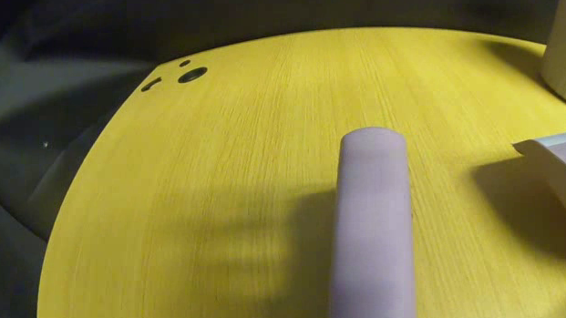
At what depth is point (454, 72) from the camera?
0.355 m

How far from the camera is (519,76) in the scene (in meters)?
0.340

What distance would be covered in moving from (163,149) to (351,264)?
29.3 cm

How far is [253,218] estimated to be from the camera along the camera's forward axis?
224 millimetres

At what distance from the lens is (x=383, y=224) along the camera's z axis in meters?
0.108

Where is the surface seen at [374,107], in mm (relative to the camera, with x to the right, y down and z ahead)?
(95, -66, 306)

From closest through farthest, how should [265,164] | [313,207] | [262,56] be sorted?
[313,207] < [265,164] < [262,56]

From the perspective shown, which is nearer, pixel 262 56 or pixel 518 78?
pixel 518 78

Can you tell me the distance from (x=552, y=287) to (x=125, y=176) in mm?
434

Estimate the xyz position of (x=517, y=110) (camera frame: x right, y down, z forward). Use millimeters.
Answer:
(275, -87, 273)

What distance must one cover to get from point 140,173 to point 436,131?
0.320 meters

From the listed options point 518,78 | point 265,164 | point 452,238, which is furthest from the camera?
point 518,78

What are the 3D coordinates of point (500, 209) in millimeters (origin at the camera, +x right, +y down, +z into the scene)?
(170, 39, 180)

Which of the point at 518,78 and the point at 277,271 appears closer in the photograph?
the point at 277,271

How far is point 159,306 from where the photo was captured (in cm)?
18.5

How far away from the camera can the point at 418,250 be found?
0.567 feet

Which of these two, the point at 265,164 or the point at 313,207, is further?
the point at 265,164

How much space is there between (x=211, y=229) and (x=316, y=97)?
8.11 inches

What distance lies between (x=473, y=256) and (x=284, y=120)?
0.236 m

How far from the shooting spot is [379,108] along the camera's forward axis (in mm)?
303

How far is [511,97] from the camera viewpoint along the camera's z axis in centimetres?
29.6

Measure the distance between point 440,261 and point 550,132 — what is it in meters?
0.249

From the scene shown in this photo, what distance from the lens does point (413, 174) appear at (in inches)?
8.87
